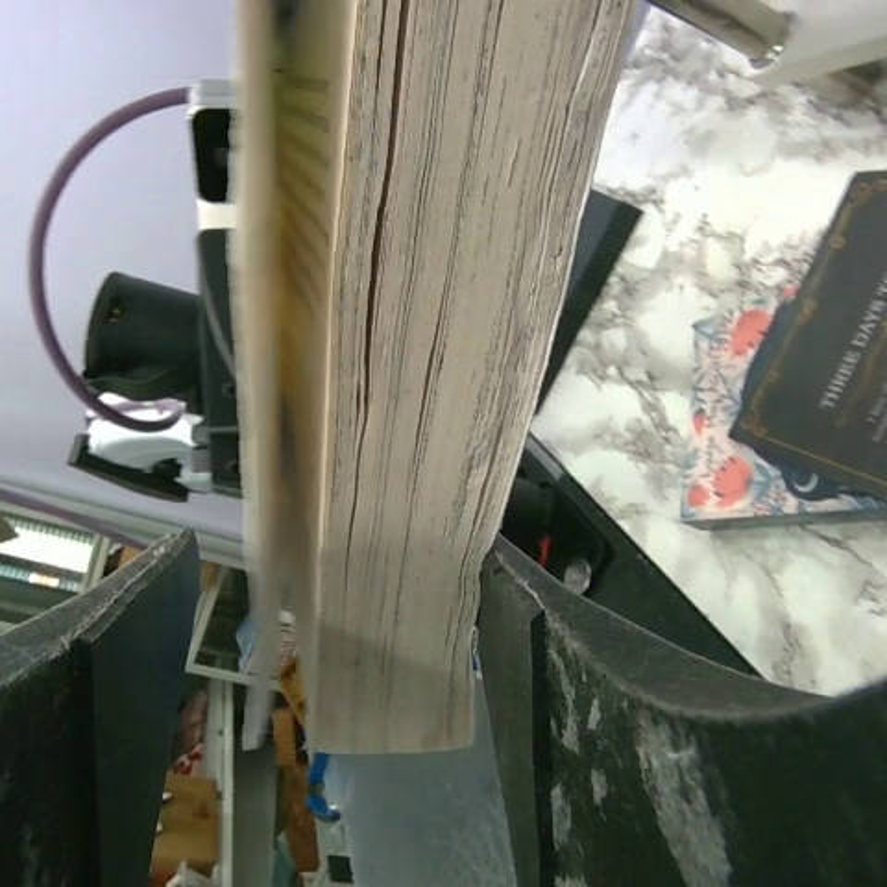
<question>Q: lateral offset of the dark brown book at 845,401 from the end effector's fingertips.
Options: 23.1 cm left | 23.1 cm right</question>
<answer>23.1 cm right</answer>
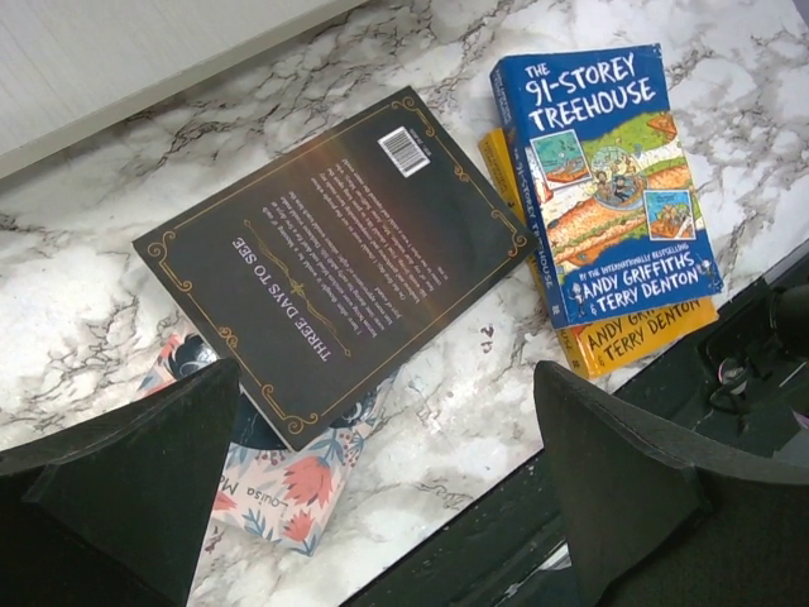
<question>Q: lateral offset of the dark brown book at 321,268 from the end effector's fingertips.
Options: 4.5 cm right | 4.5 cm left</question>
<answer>4.5 cm left</answer>
